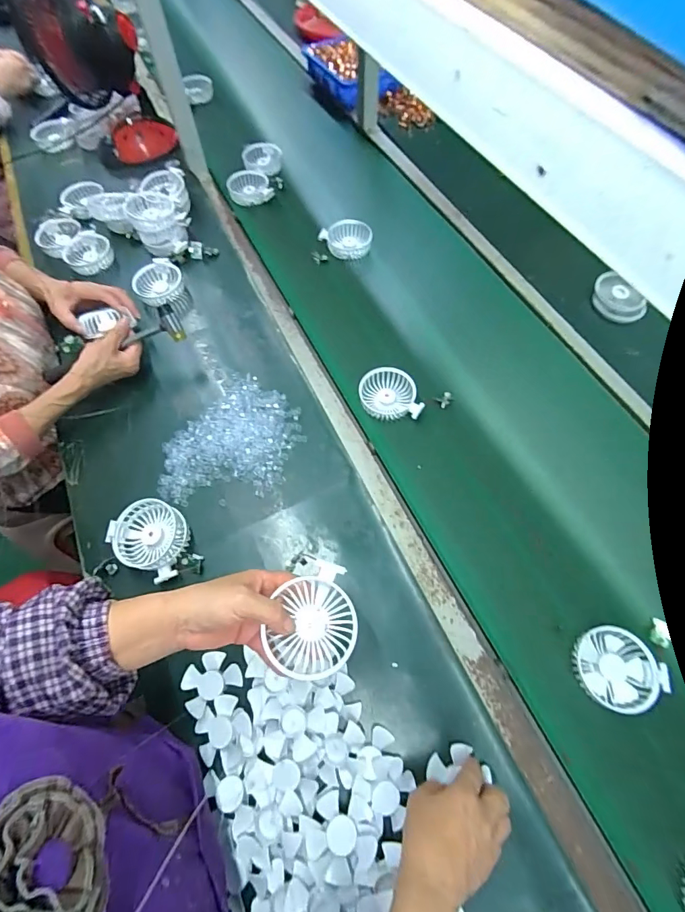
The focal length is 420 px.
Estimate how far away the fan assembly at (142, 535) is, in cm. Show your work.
Edge pixels: (111, 520), (180, 557)
Actual size ≈ 10.7 cm
Size in the image = √((180 - 111)² + (557 - 520)²) = 78 px
Distance from the camera = focal length · actual size / size in the image = 420 · 10.7 / 78 = 57.6 cm
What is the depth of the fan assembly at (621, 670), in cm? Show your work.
Edge pixels: (581, 635), (652, 708)
Actual size ≈ 12.5 cm
Size in the image = √((652 - 581)² + (708 - 635)²) = 102 px
Distance from the camera = focal length · actual size / size in the image = 420 · 12.5 / 102 = 51.5 cm
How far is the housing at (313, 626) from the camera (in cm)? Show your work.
Edge pixels: (309, 556), (309, 682)
Actual size ≈ 12.2 cm
Size in the image = 682 - 556 = 126 px
Distance from the camera = focal length · actual size / size in the image = 420 · 12.2 / 126 = 40.7 cm
